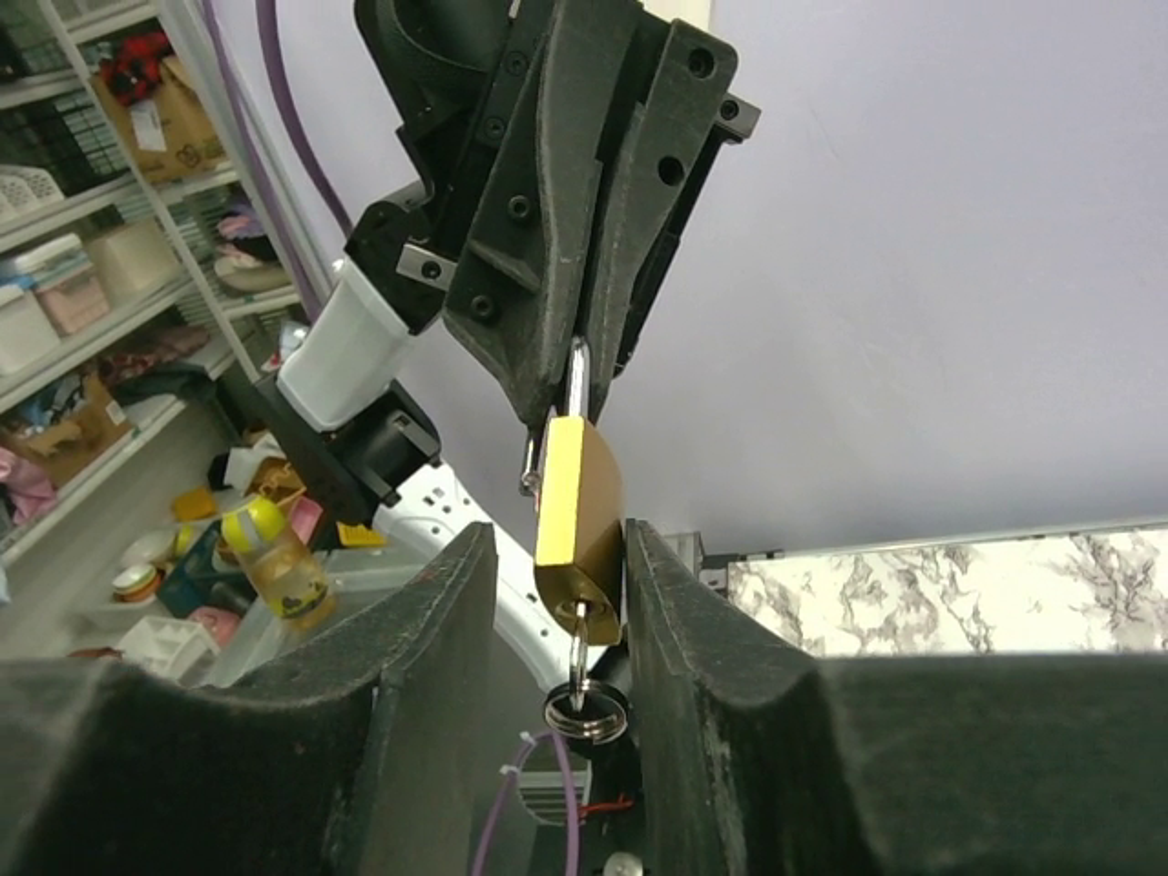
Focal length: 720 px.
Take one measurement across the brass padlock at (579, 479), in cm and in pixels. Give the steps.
True size ≈ 6.0 cm
Endpoints: (579, 342), (579, 621)
Size in the image = 621 − 342 = 279 px
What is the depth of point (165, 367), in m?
2.444
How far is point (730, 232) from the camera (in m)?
0.631
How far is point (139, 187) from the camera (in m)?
2.231
